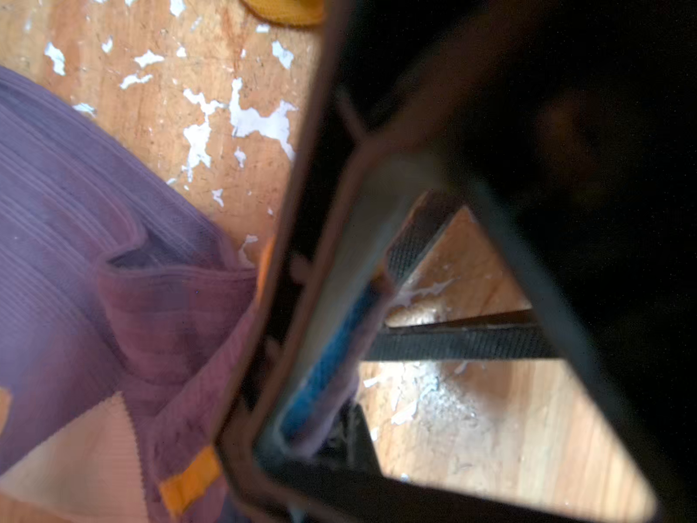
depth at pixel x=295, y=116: 11.1 cm
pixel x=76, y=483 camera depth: 11.3 cm
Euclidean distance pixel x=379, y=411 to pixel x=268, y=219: 8.3 cm
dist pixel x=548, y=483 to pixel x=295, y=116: 16.8 cm
